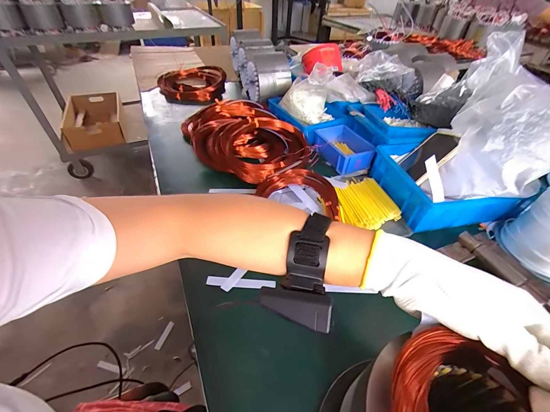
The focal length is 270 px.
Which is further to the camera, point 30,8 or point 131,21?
point 131,21

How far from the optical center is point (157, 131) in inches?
31.88

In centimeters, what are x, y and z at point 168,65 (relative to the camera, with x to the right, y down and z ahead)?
(-46.1, -60.5, 115.3)

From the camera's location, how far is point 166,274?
132.5 cm

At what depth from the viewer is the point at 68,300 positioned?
1172 mm

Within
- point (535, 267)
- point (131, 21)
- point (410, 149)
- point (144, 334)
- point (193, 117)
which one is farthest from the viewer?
point (131, 21)

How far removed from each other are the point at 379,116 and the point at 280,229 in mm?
593

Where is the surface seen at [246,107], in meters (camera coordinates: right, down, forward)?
(-0.080, -0.272, 0.740)

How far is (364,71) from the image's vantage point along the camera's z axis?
803mm

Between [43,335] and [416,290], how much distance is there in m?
1.510

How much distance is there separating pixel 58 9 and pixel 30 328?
1417mm

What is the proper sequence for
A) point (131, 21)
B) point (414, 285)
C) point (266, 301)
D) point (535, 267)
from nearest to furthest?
point (414, 285) < point (266, 301) < point (535, 267) < point (131, 21)

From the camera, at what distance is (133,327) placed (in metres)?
1.143

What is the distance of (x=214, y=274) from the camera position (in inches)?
17.04

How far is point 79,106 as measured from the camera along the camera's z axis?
6.554 feet

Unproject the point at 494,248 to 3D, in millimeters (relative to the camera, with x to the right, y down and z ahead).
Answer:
(395, 77, 480)

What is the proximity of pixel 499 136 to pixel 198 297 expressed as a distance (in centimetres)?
56.0

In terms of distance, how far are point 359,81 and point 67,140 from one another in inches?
72.33

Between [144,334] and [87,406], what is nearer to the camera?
[87,406]

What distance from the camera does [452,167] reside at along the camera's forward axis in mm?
515

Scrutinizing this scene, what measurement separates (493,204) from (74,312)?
154.3cm

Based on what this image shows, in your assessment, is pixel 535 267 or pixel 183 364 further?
pixel 183 364

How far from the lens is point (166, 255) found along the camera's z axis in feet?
0.840
